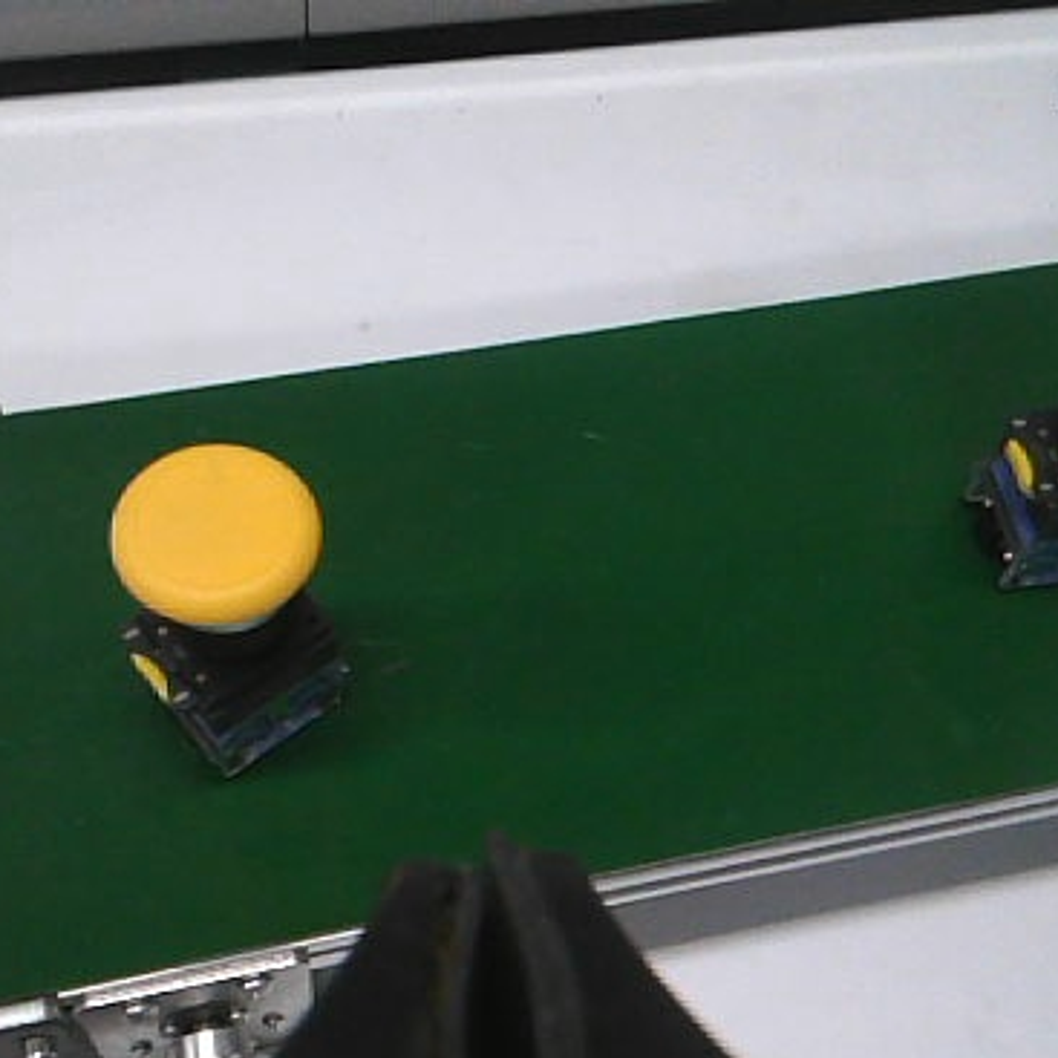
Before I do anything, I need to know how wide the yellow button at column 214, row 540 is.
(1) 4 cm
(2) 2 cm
(1)
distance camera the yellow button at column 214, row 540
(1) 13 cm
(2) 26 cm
(2)
